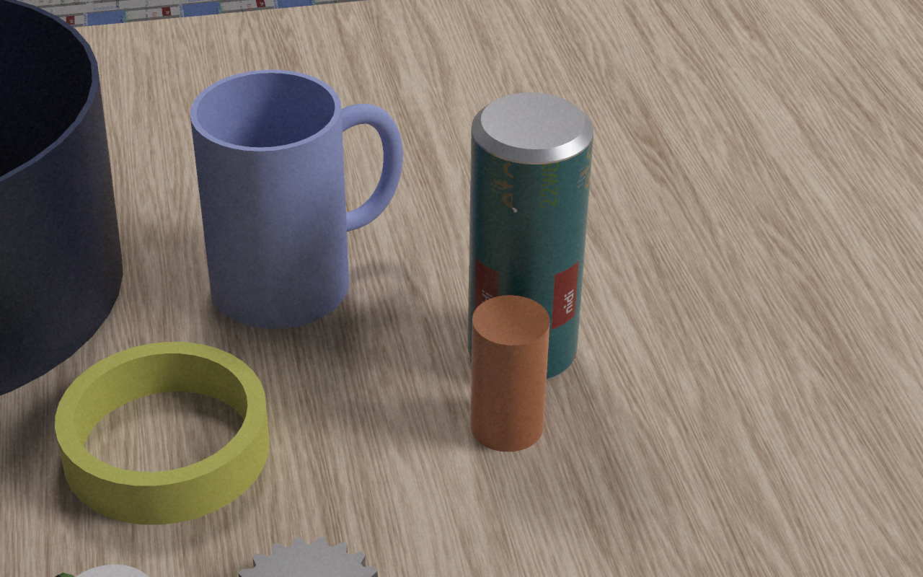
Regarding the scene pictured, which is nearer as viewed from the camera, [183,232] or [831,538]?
[831,538]

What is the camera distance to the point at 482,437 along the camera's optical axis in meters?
0.707

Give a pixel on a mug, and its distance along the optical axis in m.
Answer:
[281, 193], 0.721 m

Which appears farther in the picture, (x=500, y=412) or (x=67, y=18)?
(x=67, y=18)

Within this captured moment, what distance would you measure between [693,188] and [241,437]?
12.51 inches

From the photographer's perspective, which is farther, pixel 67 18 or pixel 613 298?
pixel 67 18

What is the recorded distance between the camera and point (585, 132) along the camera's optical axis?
67.0 centimetres

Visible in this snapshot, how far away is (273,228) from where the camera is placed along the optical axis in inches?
28.84

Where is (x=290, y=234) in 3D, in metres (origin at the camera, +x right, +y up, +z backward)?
(-0.081, 0.025, -0.737)

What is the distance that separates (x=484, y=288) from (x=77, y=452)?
0.634ft

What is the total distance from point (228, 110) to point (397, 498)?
212 mm

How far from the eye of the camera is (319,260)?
0.756m

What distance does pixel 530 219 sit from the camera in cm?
67.5

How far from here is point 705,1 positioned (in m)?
1.035

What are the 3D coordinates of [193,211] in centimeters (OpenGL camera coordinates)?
(-14.5, 4.2, -84.6)

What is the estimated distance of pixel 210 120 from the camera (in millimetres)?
753

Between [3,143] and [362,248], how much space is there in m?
0.207

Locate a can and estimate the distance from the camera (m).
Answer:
(531, 211), 0.673 m

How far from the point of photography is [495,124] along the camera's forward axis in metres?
0.672
